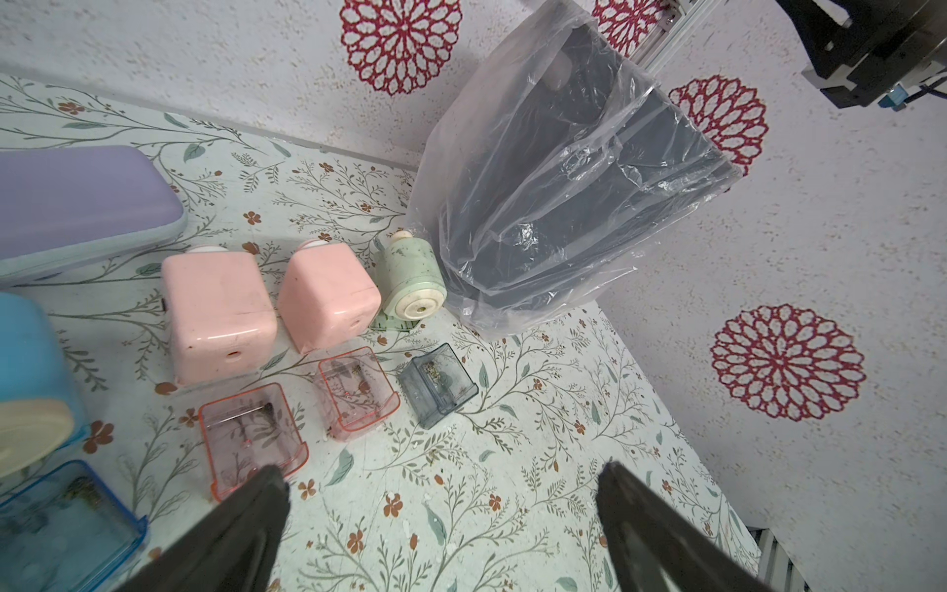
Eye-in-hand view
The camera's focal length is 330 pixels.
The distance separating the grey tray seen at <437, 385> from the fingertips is 239mm.
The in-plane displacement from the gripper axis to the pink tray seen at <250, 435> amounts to 141mm left and 102mm down.
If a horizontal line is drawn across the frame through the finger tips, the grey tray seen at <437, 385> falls above it.
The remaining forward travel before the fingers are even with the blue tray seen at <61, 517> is 41mm.
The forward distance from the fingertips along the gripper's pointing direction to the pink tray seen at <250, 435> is 104mm.
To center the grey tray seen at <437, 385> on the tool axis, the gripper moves 13mm left and 139mm down.
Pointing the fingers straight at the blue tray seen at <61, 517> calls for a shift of 203mm left and 88mm down.
